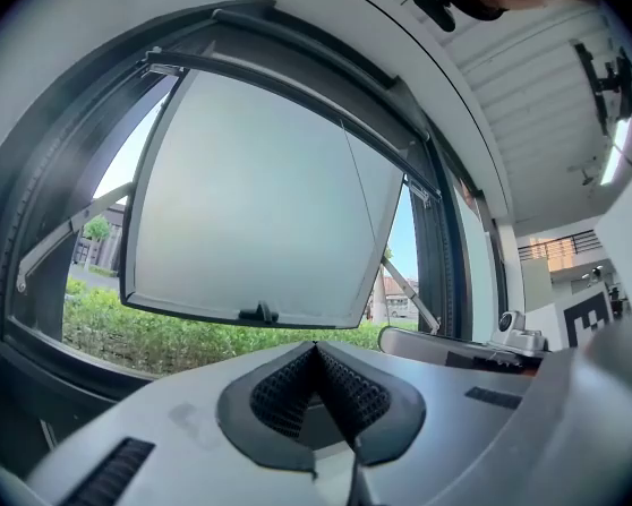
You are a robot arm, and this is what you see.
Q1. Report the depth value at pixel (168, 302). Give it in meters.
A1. 0.367

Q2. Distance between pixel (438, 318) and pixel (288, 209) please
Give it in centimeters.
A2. 52.5

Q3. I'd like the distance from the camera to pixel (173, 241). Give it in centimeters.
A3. 36.1

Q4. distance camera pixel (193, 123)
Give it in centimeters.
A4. 32.6

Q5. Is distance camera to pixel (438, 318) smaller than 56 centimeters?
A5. yep

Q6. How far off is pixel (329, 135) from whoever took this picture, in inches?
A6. 19.6

